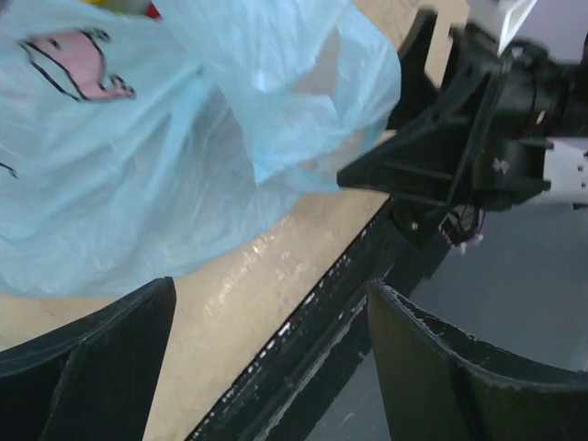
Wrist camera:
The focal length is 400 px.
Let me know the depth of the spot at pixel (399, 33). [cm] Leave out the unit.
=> 56.1
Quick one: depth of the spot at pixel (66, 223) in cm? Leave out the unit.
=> 24.1
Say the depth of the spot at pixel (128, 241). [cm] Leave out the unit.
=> 25.0
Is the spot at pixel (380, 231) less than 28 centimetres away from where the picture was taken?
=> No
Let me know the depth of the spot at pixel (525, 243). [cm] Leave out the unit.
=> 66.5
